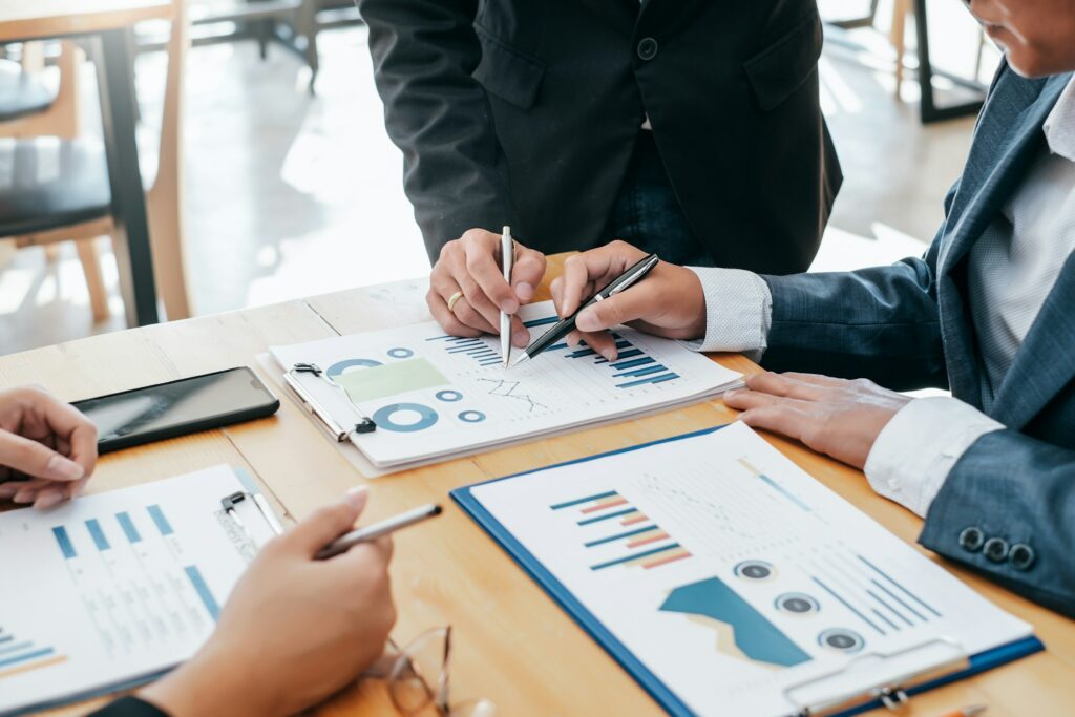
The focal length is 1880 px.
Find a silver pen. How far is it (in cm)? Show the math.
Position in the image: (507, 277)
Edge pixels: (505, 367), (506, 227)
Apparent size = sqrt((506 - 505)**2 + (367 - 227)**2) = 140 px
True size ~ 10.3 cm
Depth = focal length * true size / apparent size = 1880 * 10.3 / 140 = 138.3 cm
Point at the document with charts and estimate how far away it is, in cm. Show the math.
Position in the image: (484, 393)
Edge pixels: (310, 393), (739, 376)
Apparent size = sqrt((739 - 310)**2 + (393 - 376)**2) = 429 px
True size ~ 29.3 cm
Depth = focal length * true size / apparent size = 1880 * 29.3 / 429 = 128.4 cm
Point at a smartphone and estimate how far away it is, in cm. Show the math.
Position in the image: (177, 407)
Edge pixels: (93, 422), (270, 393)
Apparent size = sqrt((270 - 93)**2 + (422 - 393)**2) = 179 px
True size ~ 11.9 cm
Depth = focal length * true size / apparent size = 1880 * 11.9 / 179 = 125.0 cm
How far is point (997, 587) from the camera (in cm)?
109.0
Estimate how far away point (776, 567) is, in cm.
107.8
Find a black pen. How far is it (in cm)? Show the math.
Position in the image: (597, 297)
Edge pixels: (511, 364), (657, 256)
Apparent size = sqrt((657 - 511)**2 + (364 - 256)**2) = 182 px
True size ~ 12.9 cm
Depth = focal length * true size / apparent size = 1880 * 12.9 / 182 = 133.3 cm
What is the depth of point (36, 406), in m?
1.161
